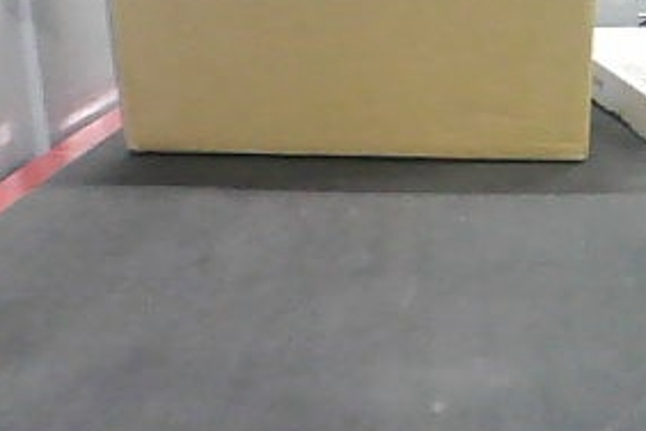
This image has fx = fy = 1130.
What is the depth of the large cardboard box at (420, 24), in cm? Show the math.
True size ≈ 43.9 cm
Endpoints: (113, 24), (592, 24)
Apparent size = 592 - 113 = 479 px
Distance from the camera = focal length · true size / apparent size = 1130 · 43.9 / 479 = 103.6 cm
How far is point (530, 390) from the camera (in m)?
0.592
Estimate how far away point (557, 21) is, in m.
1.021
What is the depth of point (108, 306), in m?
0.717
